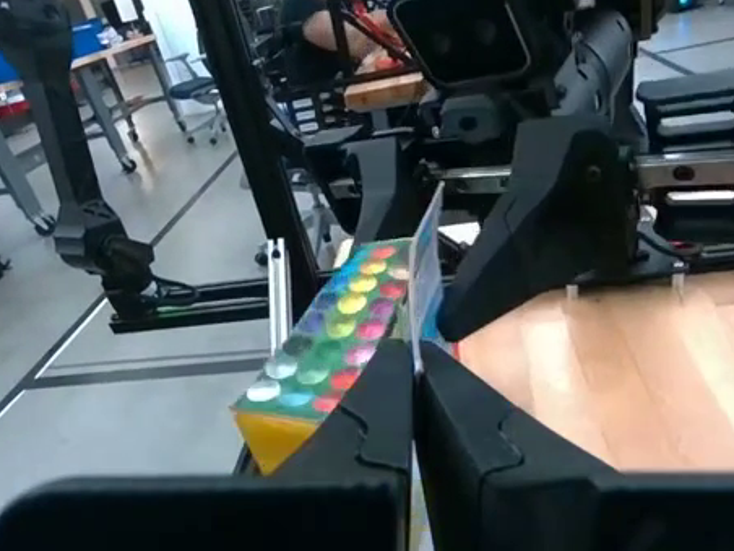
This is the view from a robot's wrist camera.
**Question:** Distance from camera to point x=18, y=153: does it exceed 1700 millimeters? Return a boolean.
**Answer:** true

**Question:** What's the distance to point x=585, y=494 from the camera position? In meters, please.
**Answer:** 0.039 meters

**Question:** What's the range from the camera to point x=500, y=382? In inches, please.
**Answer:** 19.3 inches

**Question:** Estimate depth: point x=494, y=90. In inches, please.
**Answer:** 8.2 inches

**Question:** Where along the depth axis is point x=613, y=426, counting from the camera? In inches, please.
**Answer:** 16.6 inches

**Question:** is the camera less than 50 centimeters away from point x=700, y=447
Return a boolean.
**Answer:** true

